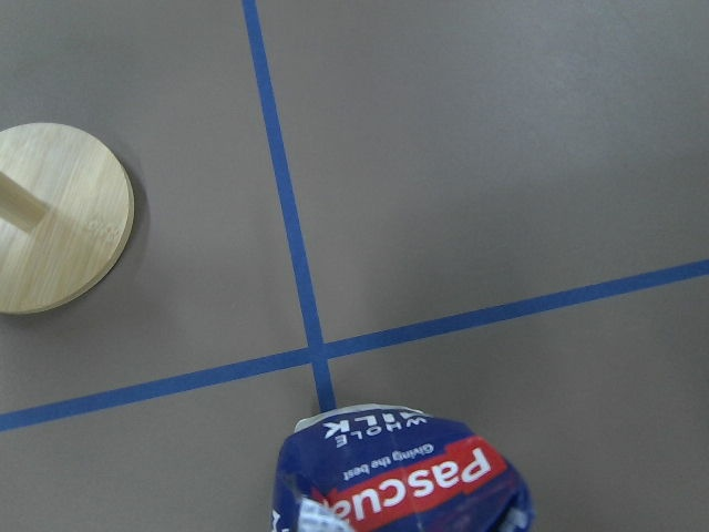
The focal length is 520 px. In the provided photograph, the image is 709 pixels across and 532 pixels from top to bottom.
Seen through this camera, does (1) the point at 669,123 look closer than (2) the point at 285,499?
No

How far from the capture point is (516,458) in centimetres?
30.8

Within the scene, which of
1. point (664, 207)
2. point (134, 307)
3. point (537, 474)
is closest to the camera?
point (537, 474)

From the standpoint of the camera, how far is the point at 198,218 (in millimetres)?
343

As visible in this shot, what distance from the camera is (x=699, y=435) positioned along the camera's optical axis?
0.313m

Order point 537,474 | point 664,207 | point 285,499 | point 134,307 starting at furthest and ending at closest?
point 664,207 → point 134,307 → point 537,474 → point 285,499

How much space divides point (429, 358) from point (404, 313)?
0.032 m

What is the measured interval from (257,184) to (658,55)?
31.3 cm

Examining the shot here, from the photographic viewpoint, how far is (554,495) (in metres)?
0.303

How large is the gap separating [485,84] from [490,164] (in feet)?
0.208

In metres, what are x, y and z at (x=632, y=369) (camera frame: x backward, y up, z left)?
(-0.323, -0.063, -0.174)

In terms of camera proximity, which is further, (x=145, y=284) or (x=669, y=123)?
(x=669, y=123)

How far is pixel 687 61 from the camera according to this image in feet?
1.259

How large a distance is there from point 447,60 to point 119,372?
311 millimetres

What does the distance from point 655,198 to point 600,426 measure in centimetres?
16.0

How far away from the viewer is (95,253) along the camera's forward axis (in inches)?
12.76

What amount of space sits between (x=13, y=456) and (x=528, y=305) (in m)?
0.327

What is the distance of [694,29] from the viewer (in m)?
0.392

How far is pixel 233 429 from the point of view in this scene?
1.014ft

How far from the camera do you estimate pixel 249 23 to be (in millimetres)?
384

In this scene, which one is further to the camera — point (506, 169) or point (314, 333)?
point (506, 169)

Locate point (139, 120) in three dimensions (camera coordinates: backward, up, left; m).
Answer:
(-0.362, 0.104, 0.152)

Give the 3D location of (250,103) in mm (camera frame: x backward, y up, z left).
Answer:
(-367, 118, 74)
